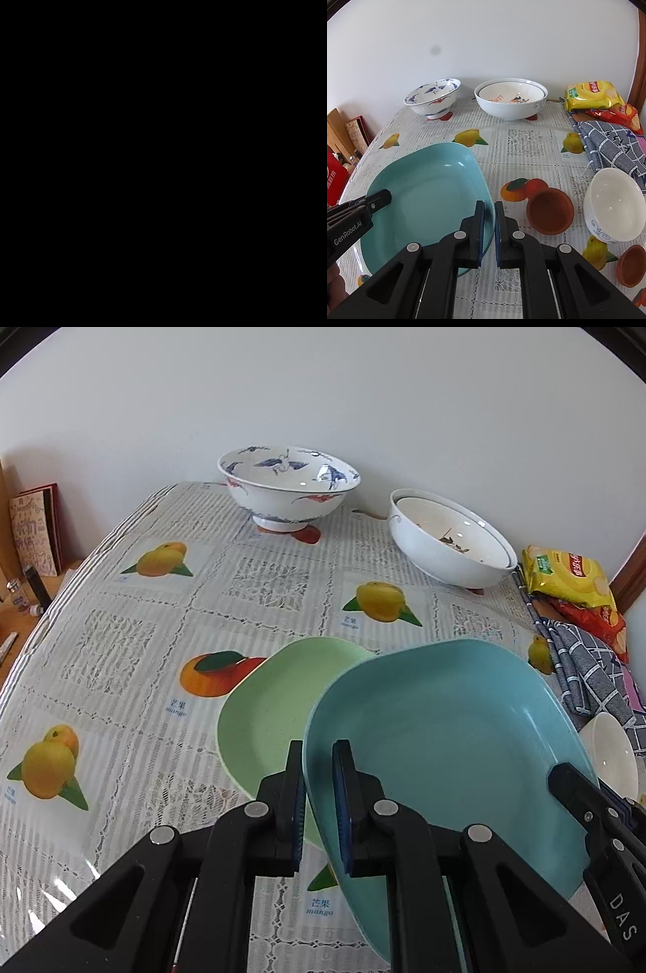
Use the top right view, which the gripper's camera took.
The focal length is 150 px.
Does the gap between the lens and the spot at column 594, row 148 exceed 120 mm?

Yep.

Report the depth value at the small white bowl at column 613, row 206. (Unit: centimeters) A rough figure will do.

It's roughly 19 cm from the lens.

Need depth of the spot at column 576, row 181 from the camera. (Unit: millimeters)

It's 244 mm away.

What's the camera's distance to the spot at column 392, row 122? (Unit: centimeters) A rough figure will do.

Maybe 46 cm.

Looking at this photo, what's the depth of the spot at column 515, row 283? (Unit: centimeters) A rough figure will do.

15 cm.

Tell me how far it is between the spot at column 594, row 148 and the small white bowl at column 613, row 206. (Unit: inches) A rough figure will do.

~5 in

